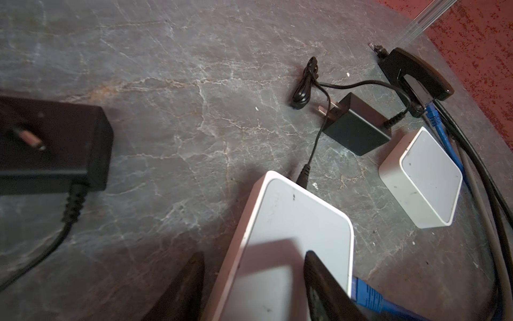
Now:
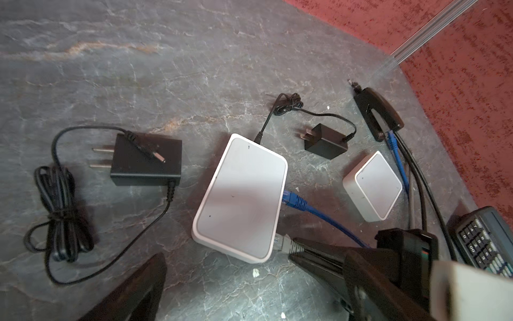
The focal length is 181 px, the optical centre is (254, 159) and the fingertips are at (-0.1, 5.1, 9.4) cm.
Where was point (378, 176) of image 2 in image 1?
[428, 161]
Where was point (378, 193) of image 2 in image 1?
[433, 184]
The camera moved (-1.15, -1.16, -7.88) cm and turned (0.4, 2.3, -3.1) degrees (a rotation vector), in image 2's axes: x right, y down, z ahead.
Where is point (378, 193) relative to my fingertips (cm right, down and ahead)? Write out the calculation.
Match in image 1: (433, 184)
Lens distortion: small
With the camera's turn undone = (433, 184) rotated by (-0.4, -2.3, 3.1) degrees = (418, 193)
Parallax in x = 418 - 378 = 40 px
Pixels from centre = 418 - 254 = 164 px
Depth = (focal length · move right - pixels from centre · move ahead) / parallax = (181 · (-1.15) - 164 · (-7.88)) / 40 = (-208.15 - (-1292.32)) / 40 = 1084.17 / 40 = 27.1 cm
Right of the camera ≈ 18.7 cm
Down from the camera ≈ 4.7 cm
Offset = (right, down, depth) - fingertips = (18.7, 4.7, 27.1) - (-0.1, 5.1, 9.4) = (18.8, -0.4, 17.7) cm
If I closed now, would that point be between the fingertips? no
